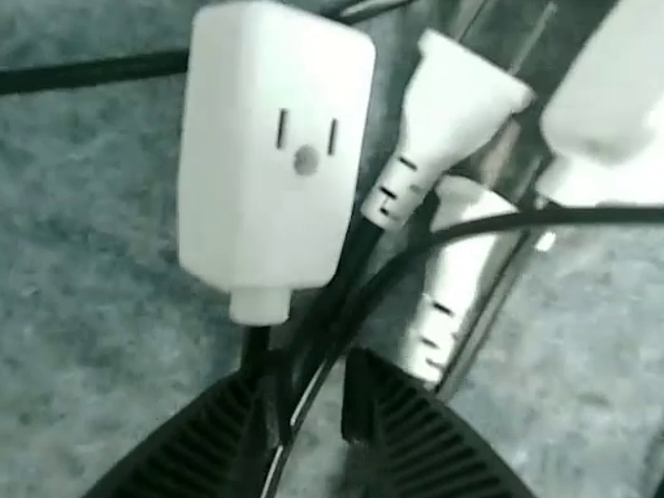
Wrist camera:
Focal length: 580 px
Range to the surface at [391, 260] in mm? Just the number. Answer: 124
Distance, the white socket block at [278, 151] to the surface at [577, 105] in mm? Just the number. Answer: 53
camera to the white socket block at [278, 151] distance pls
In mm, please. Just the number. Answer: 101
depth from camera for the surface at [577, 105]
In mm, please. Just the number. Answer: 104
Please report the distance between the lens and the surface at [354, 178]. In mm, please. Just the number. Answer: 113
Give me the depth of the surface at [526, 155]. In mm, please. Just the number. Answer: 120
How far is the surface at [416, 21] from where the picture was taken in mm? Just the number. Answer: 119
